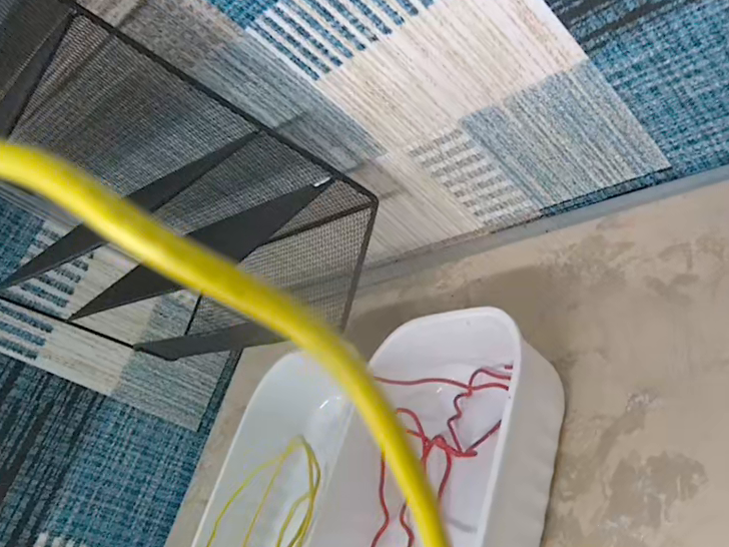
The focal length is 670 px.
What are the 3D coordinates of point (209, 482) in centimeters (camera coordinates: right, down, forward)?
(-15.1, 20.7, 79.2)

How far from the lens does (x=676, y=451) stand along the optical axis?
0.36 m

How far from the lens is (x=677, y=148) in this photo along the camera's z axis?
17.73 inches

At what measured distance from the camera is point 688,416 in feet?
1.18

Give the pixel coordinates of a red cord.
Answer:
[438, 450]

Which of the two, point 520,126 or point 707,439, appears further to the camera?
point 520,126

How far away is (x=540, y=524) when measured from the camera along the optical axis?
15.79 inches

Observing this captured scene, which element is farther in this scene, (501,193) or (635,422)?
(501,193)

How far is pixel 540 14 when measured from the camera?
0.41m

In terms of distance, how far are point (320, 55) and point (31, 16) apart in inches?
7.30

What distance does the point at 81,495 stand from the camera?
0.85 metres

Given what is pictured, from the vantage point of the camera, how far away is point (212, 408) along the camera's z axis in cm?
94.8

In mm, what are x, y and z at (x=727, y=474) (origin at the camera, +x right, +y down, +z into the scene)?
(192, 100, 328)

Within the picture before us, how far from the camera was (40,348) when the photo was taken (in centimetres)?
85.5

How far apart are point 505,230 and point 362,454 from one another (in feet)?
0.73

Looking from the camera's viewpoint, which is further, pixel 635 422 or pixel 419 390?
pixel 419 390

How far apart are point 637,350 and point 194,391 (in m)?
0.65

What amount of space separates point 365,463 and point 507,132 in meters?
0.25

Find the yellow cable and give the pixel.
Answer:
[42, 164]
